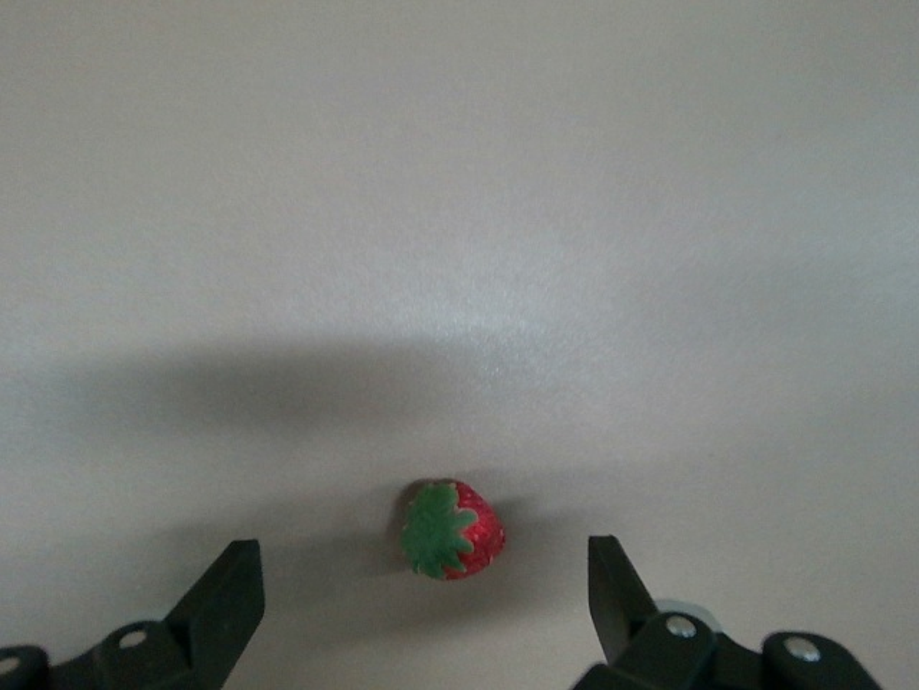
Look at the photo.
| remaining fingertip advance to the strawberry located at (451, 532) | 13 mm. |
